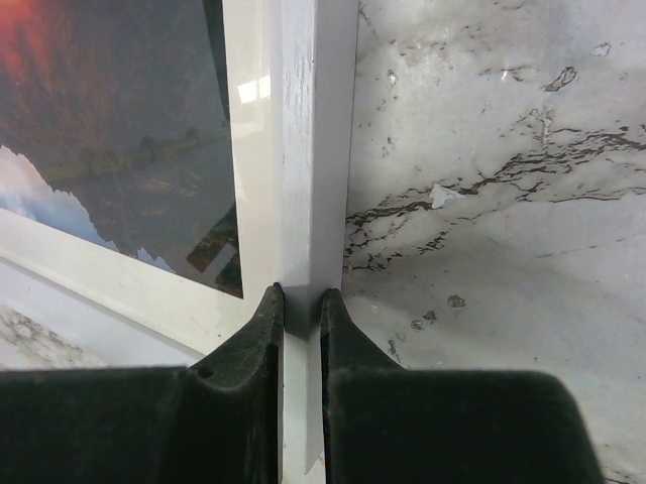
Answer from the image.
- What's the distance to pixel (x=47, y=108) from the camera position (cm)? Just the number.
= 18.9
- Out of pixel (x=601, y=346) and pixel (x=345, y=286), which one is the farther away?
= pixel (x=345, y=286)
- How far does the camera sit from pixel (x=466, y=248) (cm)? Just the number.
= 12.7
- does pixel (x=145, y=142) sit further than 9 centimetres away from the lens
= yep
- Need the farther of pixel (x=198, y=218) and pixel (x=276, y=137) from the camera.
= pixel (x=198, y=218)
